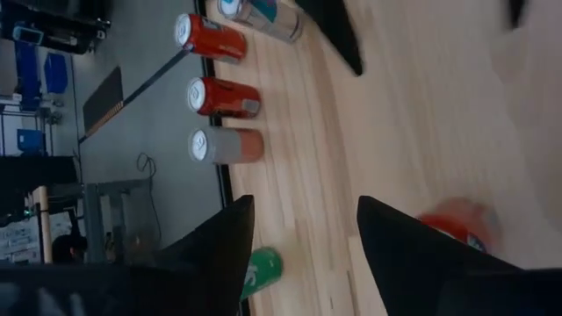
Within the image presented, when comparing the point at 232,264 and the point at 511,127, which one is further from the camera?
the point at 511,127

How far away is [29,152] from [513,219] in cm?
578.9

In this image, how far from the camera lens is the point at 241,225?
0.270ft

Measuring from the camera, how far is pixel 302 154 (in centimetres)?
47.1

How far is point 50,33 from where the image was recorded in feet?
10.37

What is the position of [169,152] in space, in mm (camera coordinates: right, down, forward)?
(-971, -72, 2437)

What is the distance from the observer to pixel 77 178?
402.5 centimetres

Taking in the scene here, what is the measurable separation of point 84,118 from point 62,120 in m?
1.25

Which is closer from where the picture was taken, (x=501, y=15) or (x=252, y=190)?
(x=501, y=15)

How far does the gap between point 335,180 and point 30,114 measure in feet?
18.52

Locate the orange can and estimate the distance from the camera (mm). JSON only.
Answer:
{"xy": [457, 223], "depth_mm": 197}

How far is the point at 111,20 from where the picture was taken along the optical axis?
3.23m

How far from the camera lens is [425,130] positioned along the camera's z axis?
12.00 inches

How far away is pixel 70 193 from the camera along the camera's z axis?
7.682ft

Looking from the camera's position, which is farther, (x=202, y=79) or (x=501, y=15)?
(x=202, y=79)

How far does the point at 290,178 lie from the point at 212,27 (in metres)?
0.29

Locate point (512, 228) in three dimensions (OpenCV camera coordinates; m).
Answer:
(0.210, 0.062, 0.258)

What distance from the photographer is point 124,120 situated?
3.06 metres
